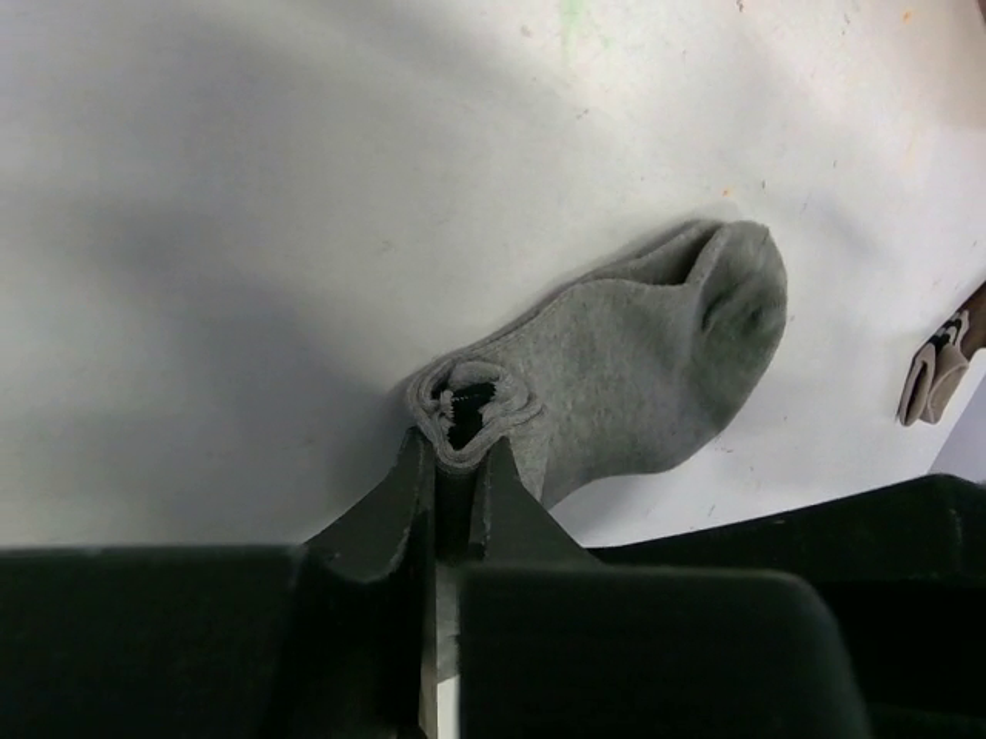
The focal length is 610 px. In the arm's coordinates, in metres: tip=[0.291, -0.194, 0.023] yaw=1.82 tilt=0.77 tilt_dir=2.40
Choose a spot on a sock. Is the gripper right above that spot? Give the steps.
Sock: at (940, 365)
Going straight down, the gripper lands at: (430, 416)
Offset right in the picture: about 0.399 m
Offset up in the picture: about -0.103 m, ignoring height (the point only appears above the landing spot because of the viewpoint)
Picture right, in the arm's axes = (cos(yaw), sin(yaw)) = (cos(1.82), sin(1.82)) = (-0.247, 0.969)
Picture up, in the arm's axes = (-sin(yaw), cos(yaw)) = (-0.969, -0.247)
Move = offset right * picture right + offset up * picture up = 0.399 * (-0.247, 0.969) + (-0.103) * (-0.969, -0.247) = (0.001, 0.412) m
New position = tip + move = (0.291, -0.194) + (0.001, 0.412) = (0.292, 0.218) m
Length of the move = sqrt(0.001^2 + 0.412^2) = 0.412 m
Lined up (within 0.02 m)? 0.412 >= 0.02, so no
